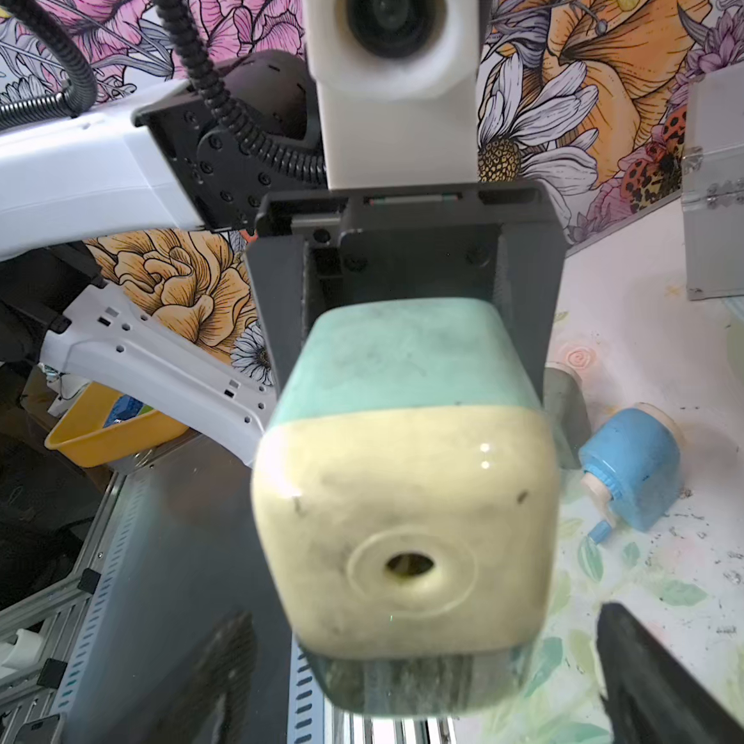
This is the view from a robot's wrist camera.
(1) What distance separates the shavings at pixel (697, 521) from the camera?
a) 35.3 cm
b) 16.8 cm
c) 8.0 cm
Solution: a
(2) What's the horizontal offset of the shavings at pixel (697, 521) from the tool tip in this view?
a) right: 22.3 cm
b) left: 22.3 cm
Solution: a
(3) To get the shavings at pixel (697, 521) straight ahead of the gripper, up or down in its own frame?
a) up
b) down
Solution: b
